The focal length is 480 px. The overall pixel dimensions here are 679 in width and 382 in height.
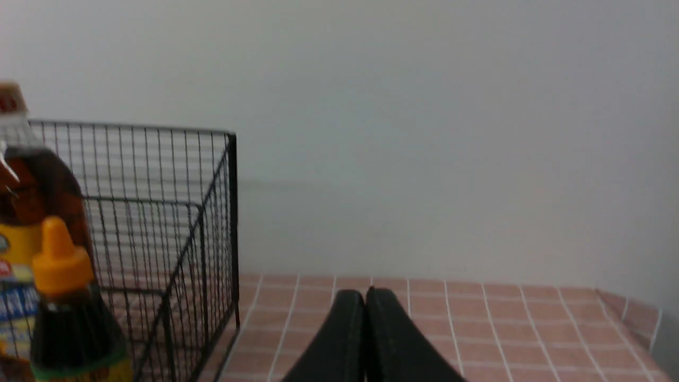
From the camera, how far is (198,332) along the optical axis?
1.735ft

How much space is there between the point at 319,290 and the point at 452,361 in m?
0.200

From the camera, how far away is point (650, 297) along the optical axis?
0.648 m

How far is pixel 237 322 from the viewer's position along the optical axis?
563 mm

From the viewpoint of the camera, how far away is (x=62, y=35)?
0.562 meters

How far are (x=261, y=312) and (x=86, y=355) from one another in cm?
30.1

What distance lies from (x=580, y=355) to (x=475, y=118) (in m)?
0.292

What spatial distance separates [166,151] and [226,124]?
0.283 ft

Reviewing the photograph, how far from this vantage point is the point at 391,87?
560mm

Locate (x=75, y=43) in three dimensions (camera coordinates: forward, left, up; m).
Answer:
(0.564, 0.320, 0.183)

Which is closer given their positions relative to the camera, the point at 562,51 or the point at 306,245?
the point at 562,51

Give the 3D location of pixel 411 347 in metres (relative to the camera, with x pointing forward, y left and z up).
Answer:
(0.086, -0.011, -0.026)

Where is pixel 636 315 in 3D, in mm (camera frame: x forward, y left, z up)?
(649, -385, -156)

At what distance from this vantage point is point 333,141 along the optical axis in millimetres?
588

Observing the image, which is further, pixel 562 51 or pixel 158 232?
pixel 158 232

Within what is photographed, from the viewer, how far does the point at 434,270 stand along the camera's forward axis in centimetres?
65.0

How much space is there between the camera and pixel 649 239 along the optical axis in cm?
61.5

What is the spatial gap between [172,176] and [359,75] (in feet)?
0.887

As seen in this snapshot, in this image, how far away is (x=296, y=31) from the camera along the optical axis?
543 mm

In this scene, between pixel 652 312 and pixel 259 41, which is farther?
pixel 652 312

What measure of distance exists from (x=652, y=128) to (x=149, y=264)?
653 millimetres
